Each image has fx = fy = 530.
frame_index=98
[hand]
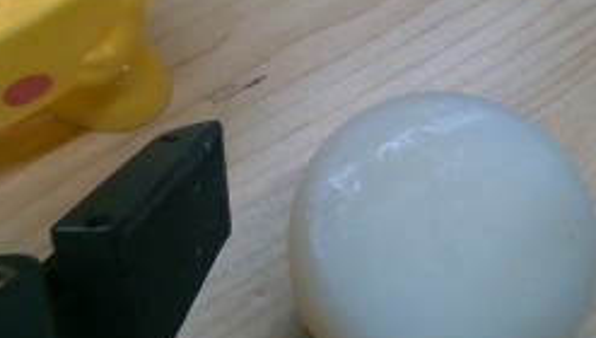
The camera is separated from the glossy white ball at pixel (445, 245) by 10 cm.
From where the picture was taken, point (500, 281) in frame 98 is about 10 cm away.
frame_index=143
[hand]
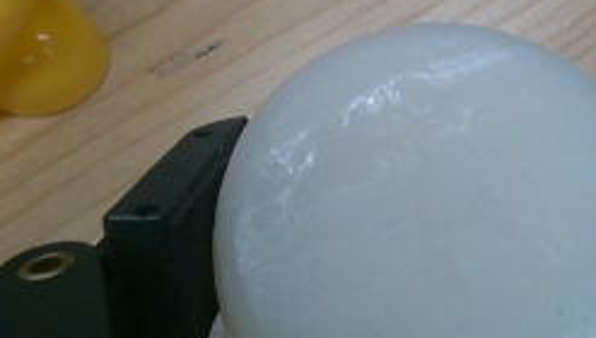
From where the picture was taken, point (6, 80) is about 13 cm away.
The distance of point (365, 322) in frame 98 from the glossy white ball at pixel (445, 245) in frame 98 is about 2 cm.
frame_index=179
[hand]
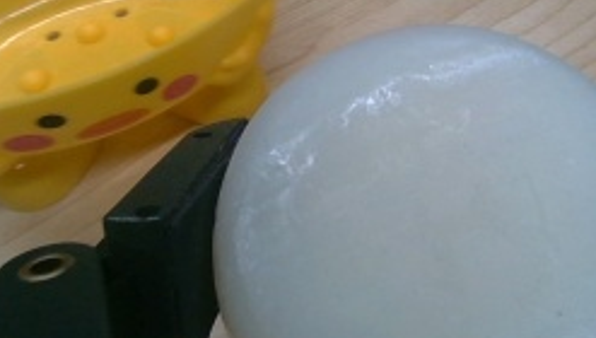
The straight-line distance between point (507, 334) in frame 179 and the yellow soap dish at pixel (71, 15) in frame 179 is 16 cm.
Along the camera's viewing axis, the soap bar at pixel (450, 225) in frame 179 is 7 cm out.
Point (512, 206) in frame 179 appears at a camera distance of 7 cm.
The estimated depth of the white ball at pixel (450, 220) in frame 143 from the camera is 7 cm.
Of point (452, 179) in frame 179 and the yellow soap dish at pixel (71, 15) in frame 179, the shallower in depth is point (452, 179) in frame 179.
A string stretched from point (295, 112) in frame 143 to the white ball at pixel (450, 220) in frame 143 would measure 3 cm.
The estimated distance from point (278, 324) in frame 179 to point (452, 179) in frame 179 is 3 cm.
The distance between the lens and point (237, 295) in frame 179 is 7 cm.
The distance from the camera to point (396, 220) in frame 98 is 10 cm.
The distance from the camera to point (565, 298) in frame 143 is 6 cm.
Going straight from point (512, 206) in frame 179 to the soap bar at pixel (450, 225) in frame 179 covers 1 cm.
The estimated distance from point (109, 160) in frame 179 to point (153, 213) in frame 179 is 11 cm.
